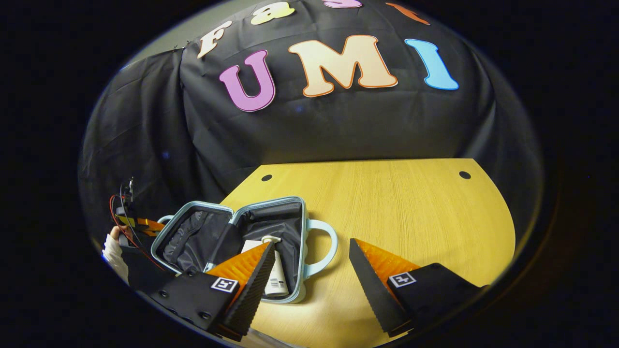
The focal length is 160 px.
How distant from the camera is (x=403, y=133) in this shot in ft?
1.76

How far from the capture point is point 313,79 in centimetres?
49.3

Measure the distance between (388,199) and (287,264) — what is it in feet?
1.16

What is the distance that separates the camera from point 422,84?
0.37 metres

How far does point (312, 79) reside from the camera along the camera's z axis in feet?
1.62

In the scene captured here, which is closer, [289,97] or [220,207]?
[220,207]

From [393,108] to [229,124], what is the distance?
2.624 ft

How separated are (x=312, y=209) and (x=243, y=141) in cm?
58.2

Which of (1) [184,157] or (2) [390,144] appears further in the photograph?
(1) [184,157]

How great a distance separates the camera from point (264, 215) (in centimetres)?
44.3

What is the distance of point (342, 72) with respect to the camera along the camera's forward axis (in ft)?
1.47

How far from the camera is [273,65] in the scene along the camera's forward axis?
18.70 inches

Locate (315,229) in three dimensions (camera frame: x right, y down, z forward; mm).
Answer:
(14, 158, 406)

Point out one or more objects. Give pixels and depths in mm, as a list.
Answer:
- wooden worktop (411,212): 358 mm
- pale blue hard-shell suitcase (232,242): 355 mm

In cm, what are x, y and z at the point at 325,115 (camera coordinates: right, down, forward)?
(6.2, -29.6, 58.6)

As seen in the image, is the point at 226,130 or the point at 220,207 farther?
the point at 226,130

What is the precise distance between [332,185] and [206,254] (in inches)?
19.66

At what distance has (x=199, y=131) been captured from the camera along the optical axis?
785mm
